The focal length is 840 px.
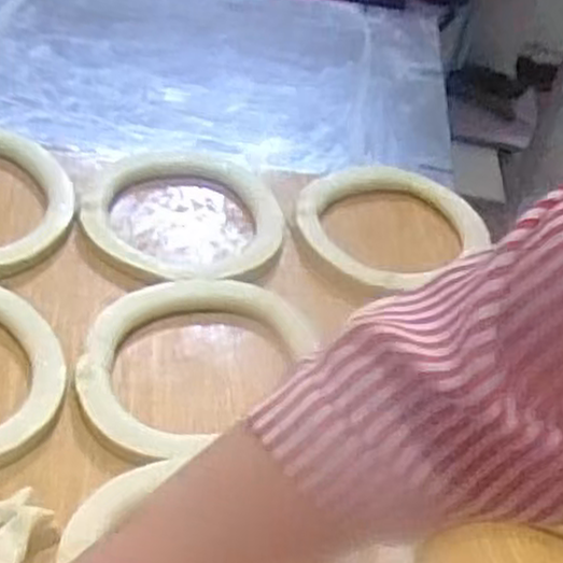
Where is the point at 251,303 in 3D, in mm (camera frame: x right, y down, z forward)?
(-23, 17, 649)

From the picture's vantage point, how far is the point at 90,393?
1.792 feet

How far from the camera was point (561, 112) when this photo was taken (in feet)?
7.729

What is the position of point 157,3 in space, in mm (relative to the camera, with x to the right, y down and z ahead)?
(-166, -371, 1139)

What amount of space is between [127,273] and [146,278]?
15 millimetres

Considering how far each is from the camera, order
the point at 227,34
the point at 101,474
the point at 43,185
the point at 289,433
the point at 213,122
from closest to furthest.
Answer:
1. the point at 289,433
2. the point at 101,474
3. the point at 43,185
4. the point at 213,122
5. the point at 227,34

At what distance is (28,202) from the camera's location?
699mm

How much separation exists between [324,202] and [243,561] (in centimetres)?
47.6

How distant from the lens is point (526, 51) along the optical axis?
2.574m

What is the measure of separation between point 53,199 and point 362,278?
0.267 m

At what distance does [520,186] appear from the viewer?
2421 millimetres

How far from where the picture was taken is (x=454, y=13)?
2082 mm

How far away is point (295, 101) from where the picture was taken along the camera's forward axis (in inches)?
37.66

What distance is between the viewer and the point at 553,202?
12.12 inches

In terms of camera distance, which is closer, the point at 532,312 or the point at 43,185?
the point at 532,312

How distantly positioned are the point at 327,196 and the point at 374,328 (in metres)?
0.457

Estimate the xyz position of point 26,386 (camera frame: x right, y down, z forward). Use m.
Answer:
(-0.173, 0.071, 0.559)

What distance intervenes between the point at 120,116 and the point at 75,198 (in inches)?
8.55

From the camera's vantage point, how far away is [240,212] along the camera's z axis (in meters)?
0.755

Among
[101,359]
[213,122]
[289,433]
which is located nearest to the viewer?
[289,433]

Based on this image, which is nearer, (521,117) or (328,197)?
(328,197)

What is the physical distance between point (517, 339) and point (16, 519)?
0.300 m

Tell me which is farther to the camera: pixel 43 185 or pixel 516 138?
pixel 516 138
